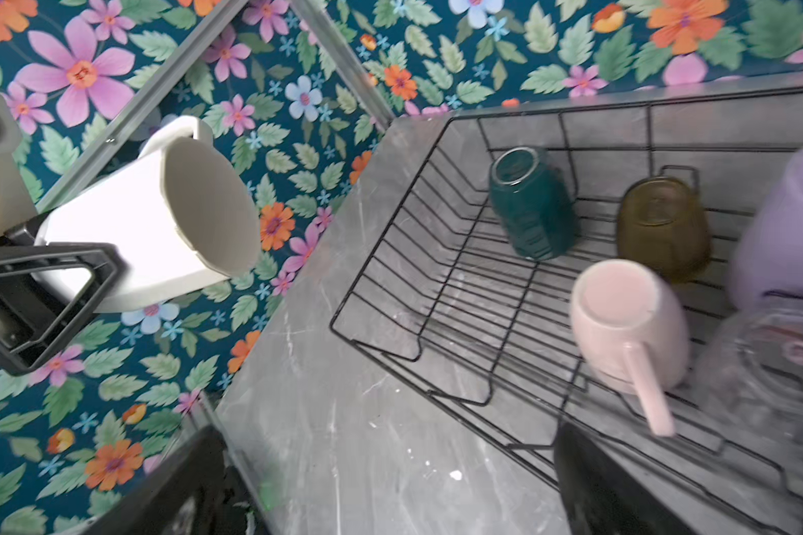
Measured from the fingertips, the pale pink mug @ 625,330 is 21.6 centimetres away.
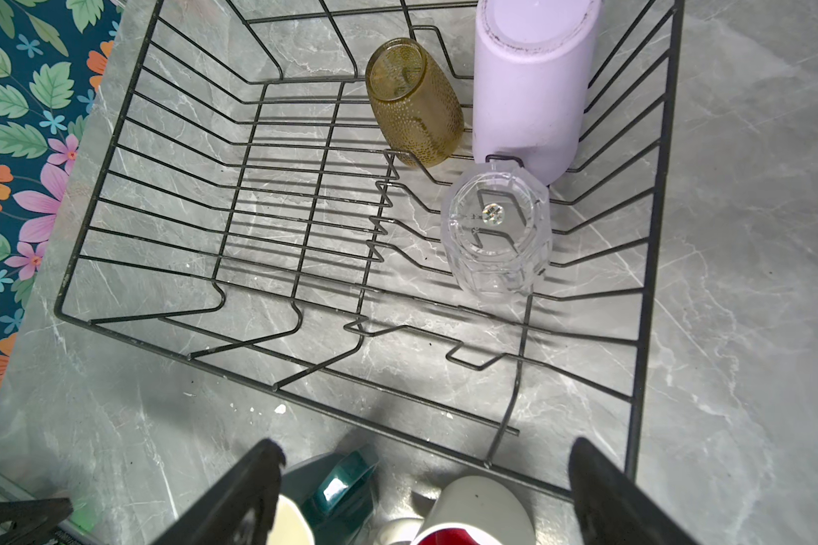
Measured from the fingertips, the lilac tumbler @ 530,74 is 16.9 centimetres away.
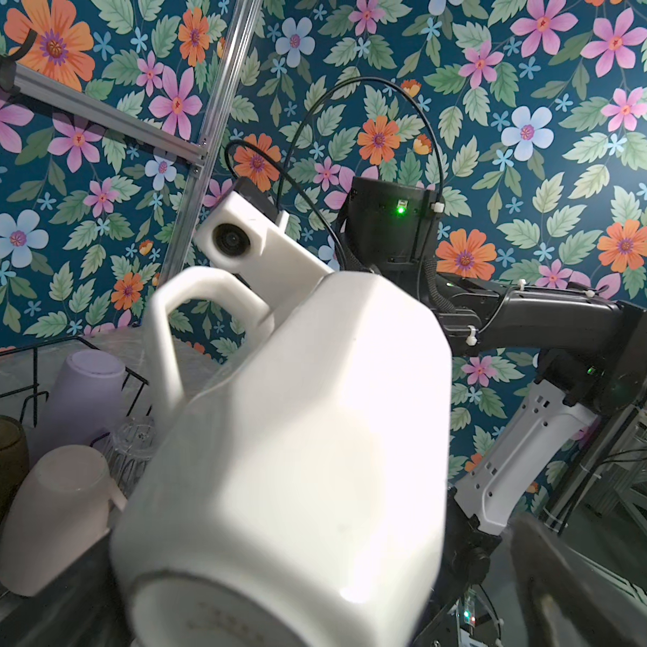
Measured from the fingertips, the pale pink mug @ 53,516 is 32.8 centimetres away.
